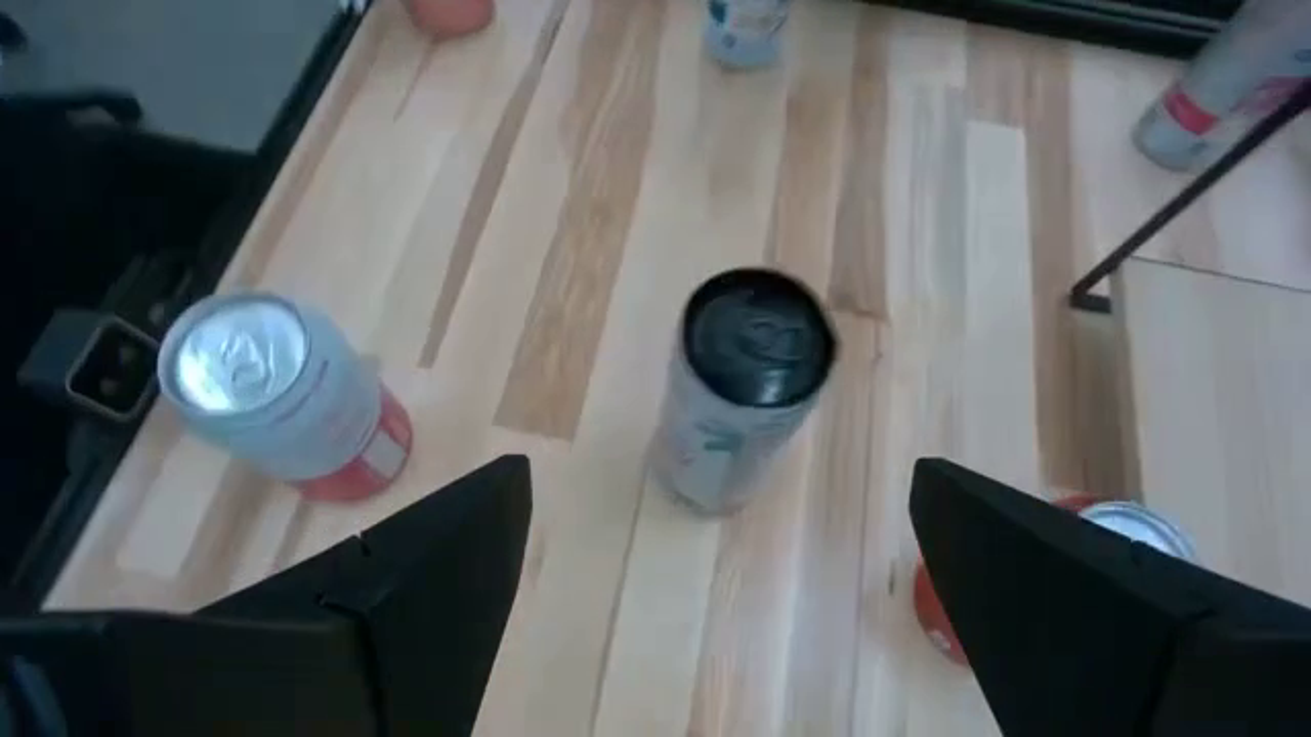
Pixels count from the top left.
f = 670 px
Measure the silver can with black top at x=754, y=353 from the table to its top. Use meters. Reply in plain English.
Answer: It's 0.156 meters tall.
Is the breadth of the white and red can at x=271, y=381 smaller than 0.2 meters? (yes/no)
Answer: yes
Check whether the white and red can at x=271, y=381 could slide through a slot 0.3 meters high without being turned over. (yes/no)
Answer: yes
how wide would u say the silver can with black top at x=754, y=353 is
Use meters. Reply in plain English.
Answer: That'd be about 0.049 meters.
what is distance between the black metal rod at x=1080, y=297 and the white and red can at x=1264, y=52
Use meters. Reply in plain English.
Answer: It comes to 0.180 meters.
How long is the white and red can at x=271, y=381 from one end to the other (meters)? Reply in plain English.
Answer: Somewhere around 0.124 meters.
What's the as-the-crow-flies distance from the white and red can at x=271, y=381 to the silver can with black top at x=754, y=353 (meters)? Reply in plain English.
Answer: They're about 0.179 meters apart.
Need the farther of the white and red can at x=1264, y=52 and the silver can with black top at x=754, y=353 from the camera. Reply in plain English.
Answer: The white and red can is farther.
